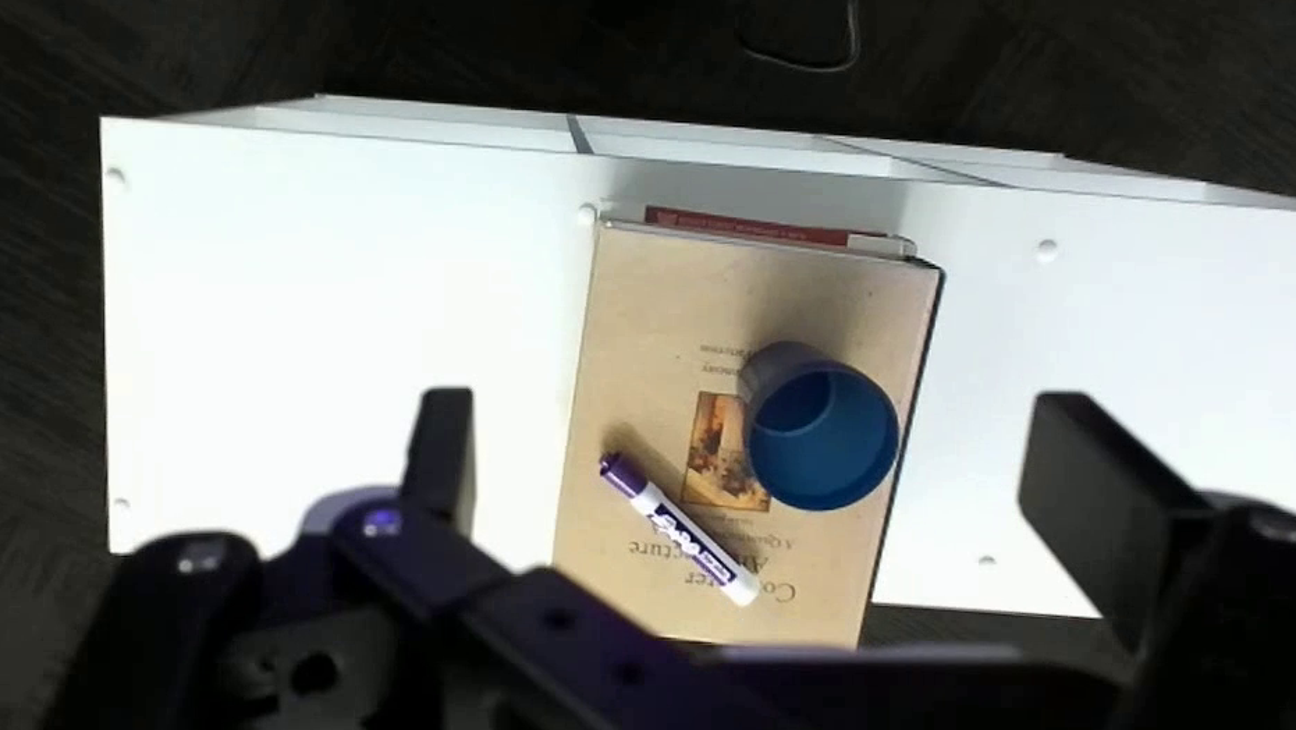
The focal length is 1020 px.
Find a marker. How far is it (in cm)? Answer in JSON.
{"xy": [738, 584], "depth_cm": 59.0}
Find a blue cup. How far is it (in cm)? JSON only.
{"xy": [824, 433], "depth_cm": 56.4}
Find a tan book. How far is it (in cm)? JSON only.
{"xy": [700, 294], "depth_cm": 56.7}
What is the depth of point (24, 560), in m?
1.386
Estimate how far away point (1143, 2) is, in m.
1.222
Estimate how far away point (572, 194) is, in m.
0.650
